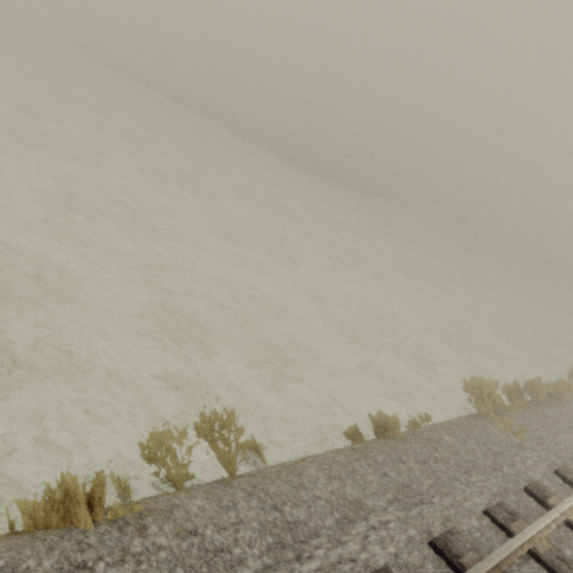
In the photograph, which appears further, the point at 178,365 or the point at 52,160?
the point at 52,160

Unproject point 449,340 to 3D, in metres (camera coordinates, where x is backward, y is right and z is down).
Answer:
(-17.38, 4.98, 1.56)

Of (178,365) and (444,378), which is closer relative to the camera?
(178,365)

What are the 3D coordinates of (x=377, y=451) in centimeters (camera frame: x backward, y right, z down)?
(-742, 115, 211)

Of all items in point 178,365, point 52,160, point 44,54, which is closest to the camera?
point 178,365

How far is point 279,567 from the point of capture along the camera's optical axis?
4634 mm

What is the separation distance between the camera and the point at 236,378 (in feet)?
30.7

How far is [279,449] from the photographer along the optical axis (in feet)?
26.7

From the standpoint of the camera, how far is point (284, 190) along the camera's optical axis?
31.3 metres

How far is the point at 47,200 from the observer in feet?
42.2

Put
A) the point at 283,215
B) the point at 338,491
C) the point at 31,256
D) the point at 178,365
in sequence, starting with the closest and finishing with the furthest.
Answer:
the point at 338,491, the point at 178,365, the point at 31,256, the point at 283,215

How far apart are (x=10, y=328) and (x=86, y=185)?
28.1 feet

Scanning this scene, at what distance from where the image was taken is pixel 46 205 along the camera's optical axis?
493 inches

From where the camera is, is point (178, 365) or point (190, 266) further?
point (190, 266)

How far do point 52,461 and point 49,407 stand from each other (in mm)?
891

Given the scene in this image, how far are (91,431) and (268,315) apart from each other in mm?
6276

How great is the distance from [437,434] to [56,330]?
616cm

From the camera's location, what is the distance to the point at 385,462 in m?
7.13

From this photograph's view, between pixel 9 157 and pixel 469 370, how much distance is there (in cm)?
1420
